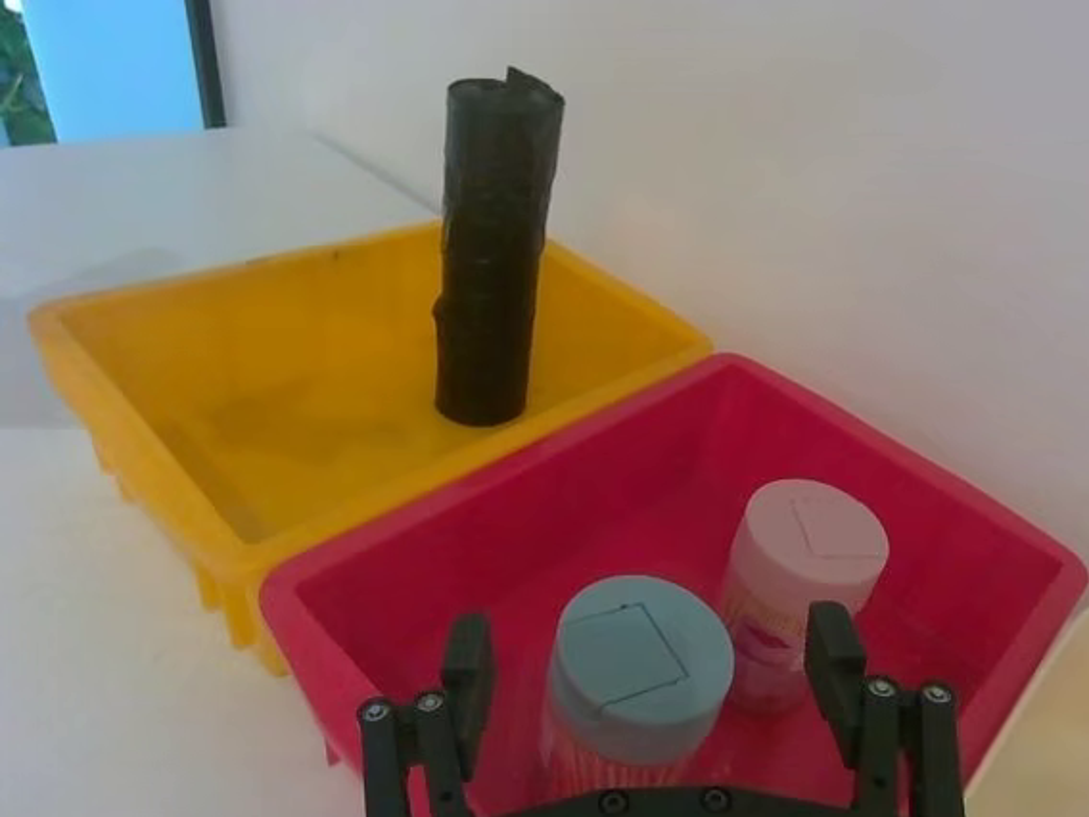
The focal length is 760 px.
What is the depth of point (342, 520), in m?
0.240
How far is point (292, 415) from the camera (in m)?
0.377
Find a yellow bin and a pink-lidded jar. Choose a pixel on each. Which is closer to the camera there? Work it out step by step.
Yellow bin: pixel (254, 397), depth ~ 38.0 cm
Pink-lidded jar: pixel (811, 545), depth ~ 24.2 cm
Compare the depths: 24.2 < 38.0
Closer to the camera: pink-lidded jar
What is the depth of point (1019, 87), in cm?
27.6
